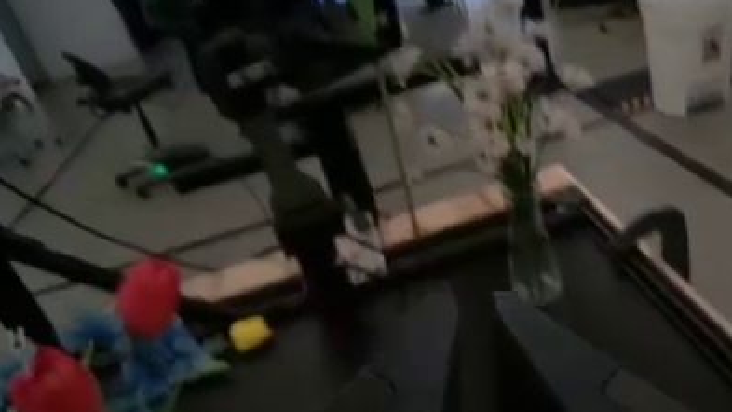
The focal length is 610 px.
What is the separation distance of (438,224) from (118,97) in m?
3.029

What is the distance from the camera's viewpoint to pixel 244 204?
3250 mm

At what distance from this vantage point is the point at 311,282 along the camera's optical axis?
0.804 m

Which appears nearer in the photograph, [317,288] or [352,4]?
[352,4]

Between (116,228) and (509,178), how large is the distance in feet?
10.585

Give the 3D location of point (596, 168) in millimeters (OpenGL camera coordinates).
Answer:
(1026, 165, -2603)

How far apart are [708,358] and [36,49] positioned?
6.448m

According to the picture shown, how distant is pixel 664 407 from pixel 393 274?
75.1 cm

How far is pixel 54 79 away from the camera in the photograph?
19.694 feet

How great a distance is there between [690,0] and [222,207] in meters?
2.471

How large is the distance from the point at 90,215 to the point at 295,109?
2905mm

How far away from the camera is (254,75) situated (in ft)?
1.567

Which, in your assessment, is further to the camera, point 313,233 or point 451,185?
point 451,185

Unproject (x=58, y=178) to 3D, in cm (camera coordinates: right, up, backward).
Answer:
(-218.9, 19.8, -451.6)

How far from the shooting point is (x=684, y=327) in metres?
0.588

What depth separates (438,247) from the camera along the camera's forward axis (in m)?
0.840

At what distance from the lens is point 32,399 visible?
0.272 m

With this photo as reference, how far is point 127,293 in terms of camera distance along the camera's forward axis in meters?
0.355

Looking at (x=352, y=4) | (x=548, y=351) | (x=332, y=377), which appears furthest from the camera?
(x=332, y=377)

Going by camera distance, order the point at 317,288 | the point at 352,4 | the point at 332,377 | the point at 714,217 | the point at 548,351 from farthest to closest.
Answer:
the point at 714,217 → the point at 317,288 → the point at 332,377 → the point at 352,4 → the point at 548,351

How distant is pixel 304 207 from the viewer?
0.743 metres

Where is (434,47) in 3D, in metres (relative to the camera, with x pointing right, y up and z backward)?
(0.148, 0.334, -1.273)

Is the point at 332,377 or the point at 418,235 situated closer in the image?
the point at 332,377
